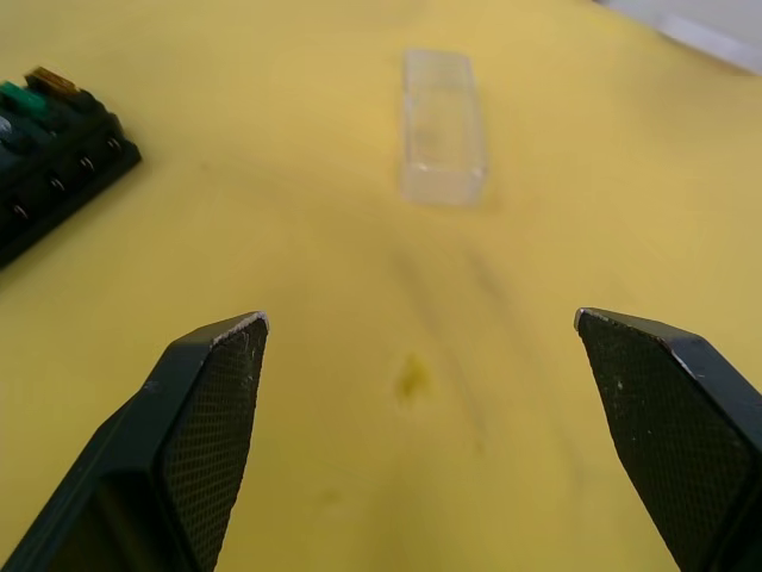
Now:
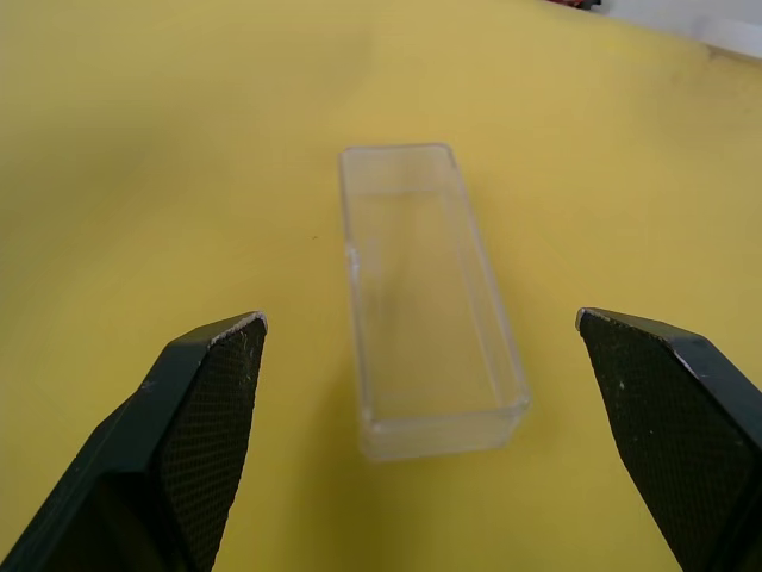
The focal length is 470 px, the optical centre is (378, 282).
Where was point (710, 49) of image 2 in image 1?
[662, 39]
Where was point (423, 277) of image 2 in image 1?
[430, 135]
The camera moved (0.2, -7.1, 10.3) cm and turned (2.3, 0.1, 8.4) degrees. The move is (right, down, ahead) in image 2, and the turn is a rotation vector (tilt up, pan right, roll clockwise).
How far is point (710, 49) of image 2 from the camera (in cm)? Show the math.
In image 1: (662, 39)
Lens distortion: small
With the camera's turn undone = (662, 39) rotated by (-2.3, -0.1, -8.4) degrees = (619, 25)
Disparity in x = 619 - 710 = -91 px
Pixels from centre = 619 - 378 = 241 px
Depth = (focal length * move right - pixels from centre * move ahead) / disparity = (470 * 0.2 - 241 * 10.3) / (-91) = (94 - 2482.3) / (-91) = -2388.3 / (-91) = 26.2 cm
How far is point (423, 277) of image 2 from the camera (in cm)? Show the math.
In image 1: (430, 135)
Lens distortion: small
With the camera's turn undone = (430, 135) rotated by (-2.3, -0.1, -8.4) degrees = (408, 150)
Disparity in y = 150 - 277 = -127 px
Pixels from centre = 150 - 282 = -132 px
Depth = (focal length * move down - pixels from centre * move ahead) / disparity = (470 * (-7.1) - (-132) * 10.3) / (-127) = (-3337 - (-1359.6)) / (-127) = -1977.4 / (-127) = 15.6 cm
